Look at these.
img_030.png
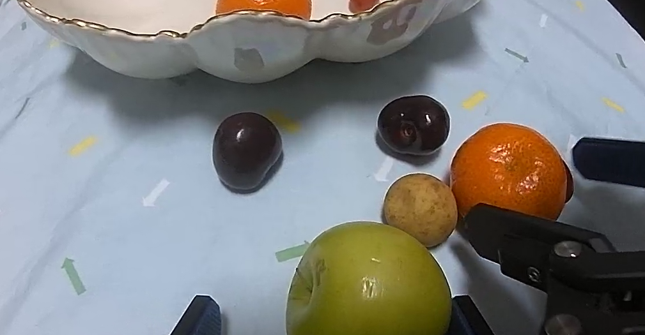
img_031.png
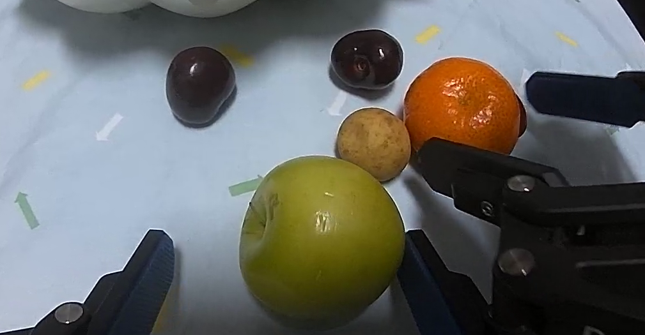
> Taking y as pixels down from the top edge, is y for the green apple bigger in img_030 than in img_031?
Yes
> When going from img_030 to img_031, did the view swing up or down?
Down
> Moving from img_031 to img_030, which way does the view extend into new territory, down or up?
Up
